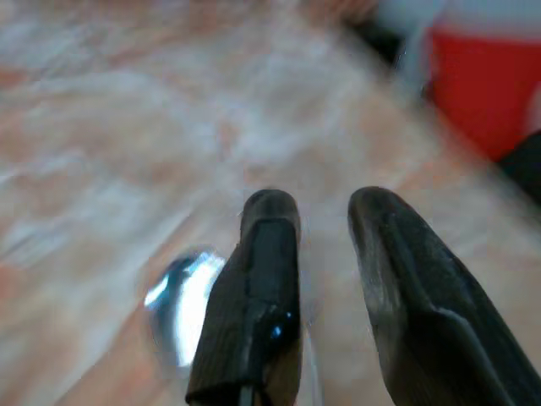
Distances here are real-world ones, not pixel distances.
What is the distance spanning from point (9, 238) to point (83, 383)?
0.109 meters

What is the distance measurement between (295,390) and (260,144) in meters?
0.228

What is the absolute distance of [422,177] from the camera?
26.2cm

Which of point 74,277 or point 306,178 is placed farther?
point 306,178

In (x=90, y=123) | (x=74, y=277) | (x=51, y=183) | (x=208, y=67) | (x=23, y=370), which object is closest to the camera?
(x=23, y=370)

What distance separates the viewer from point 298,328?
6.1 cm

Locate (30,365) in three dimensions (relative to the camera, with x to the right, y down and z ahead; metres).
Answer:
(-0.109, 0.075, 0.154)

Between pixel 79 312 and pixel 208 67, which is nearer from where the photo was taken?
pixel 79 312

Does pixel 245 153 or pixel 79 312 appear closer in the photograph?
pixel 79 312

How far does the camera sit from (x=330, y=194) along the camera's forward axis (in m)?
0.242

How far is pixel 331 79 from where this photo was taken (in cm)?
37.0

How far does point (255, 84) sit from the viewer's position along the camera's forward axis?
353 mm

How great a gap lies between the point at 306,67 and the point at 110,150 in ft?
0.773

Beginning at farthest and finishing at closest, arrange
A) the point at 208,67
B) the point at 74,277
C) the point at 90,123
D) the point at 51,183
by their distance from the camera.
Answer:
the point at 208,67, the point at 90,123, the point at 51,183, the point at 74,277

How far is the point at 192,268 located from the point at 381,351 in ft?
0.358

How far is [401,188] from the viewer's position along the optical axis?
0.251 m

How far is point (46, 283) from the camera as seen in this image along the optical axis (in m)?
0.183

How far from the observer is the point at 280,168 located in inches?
10.20

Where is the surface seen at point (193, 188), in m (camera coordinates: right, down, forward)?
(-0.054, -0.009, 0.240)

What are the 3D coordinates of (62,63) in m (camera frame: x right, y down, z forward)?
(-0.227, -0.149, 0.369)

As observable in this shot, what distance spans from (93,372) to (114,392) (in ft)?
0.047

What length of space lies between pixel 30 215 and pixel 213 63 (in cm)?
25.1

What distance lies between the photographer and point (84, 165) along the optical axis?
0.252m
